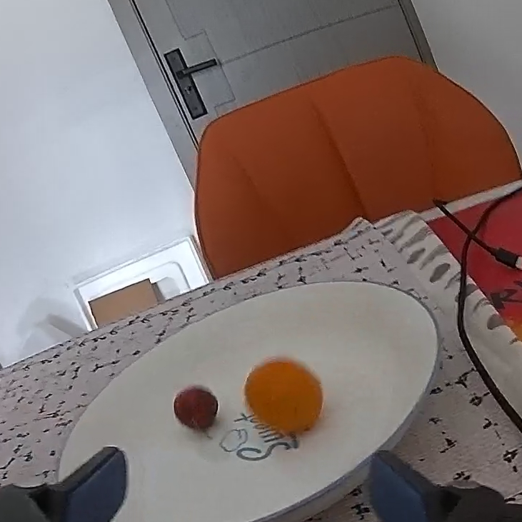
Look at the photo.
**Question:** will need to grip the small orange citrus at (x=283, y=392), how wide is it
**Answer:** It measures about 1.6 inches.

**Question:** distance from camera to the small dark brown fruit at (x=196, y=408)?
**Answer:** Close to 11.6 inches.

